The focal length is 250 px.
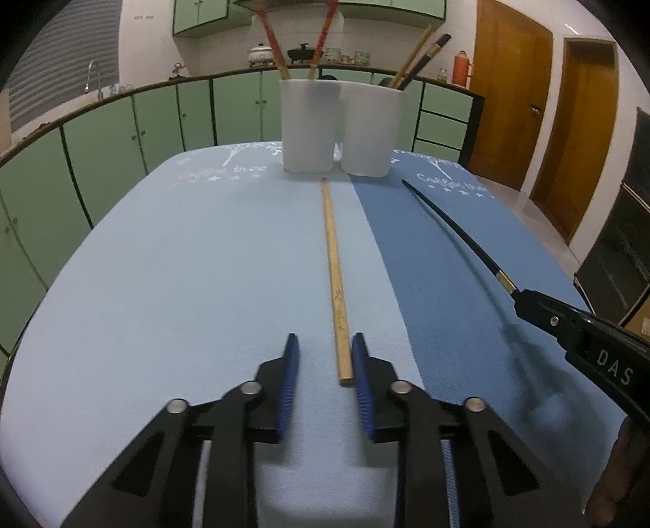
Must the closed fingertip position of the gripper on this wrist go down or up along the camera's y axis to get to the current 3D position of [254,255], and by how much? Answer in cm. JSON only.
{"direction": "up", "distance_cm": 5.1}

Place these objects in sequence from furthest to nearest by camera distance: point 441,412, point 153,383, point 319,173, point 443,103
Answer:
point 443,103, point 319,173, point 153,383, point 441,412

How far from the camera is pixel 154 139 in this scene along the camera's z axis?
3.750 feet

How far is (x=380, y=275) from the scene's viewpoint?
173 millimetres

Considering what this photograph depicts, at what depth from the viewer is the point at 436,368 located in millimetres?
122

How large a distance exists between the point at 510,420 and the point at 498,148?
8.992ft

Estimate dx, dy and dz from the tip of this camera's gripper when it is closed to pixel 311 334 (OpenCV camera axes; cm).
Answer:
(-0.7, -0.2, 0.5)

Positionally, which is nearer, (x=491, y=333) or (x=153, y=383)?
(x=153, y=383)

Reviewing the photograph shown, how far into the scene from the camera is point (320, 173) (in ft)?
0.99

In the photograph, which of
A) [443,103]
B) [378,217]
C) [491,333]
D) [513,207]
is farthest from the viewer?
[513,207]

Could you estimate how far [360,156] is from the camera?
29.0cm

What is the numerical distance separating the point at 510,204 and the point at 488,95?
1.09 metres

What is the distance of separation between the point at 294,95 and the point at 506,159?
8.883 feet

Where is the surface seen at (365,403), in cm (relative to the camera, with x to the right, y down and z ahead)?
(1.4, 4.4, 7.8)

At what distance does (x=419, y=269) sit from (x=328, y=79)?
23.5cm

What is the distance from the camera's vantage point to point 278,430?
0.211 feet

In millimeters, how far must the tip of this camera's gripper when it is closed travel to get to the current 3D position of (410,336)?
50

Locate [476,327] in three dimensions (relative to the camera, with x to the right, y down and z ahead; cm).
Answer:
(10.1, 3.4, 14.3)

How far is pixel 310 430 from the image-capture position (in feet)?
0.32

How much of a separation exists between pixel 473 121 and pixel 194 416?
2.07 m

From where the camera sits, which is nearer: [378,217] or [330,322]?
[330,322]

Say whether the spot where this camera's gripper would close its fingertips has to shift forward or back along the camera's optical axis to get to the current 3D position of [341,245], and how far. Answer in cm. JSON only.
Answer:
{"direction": "forward", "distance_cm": 6.3}

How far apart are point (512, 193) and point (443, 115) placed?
1183mm

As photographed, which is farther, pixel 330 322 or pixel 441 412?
pixel 330 322

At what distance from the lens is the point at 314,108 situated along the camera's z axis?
0.783 ft

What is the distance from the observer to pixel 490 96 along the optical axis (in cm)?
148.1

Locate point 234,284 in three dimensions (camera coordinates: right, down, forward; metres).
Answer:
(-0.060, 0.005, 0.158)
